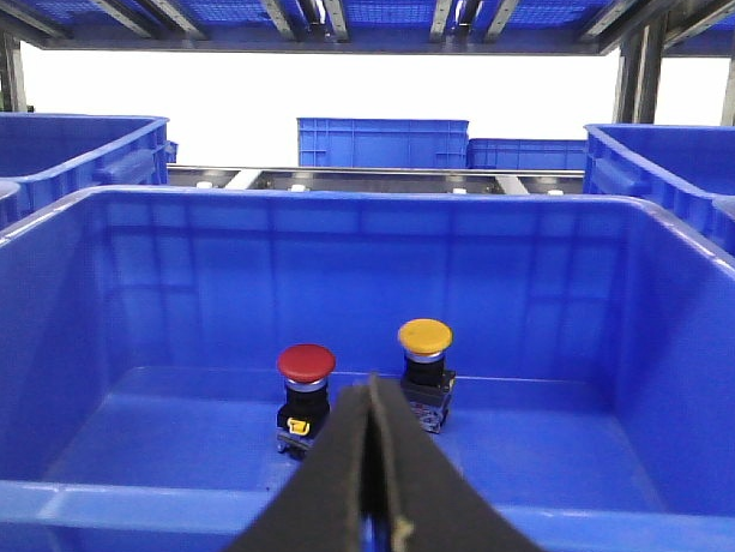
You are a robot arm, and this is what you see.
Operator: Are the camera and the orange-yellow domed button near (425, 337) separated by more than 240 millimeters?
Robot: Yes.
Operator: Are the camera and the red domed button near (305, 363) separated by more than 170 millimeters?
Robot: Yes.
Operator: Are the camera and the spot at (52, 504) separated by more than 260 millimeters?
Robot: No.
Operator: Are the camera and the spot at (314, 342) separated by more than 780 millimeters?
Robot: No.
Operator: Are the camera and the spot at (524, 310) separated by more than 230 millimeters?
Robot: Yes.
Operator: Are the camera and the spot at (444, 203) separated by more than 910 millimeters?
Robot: No.
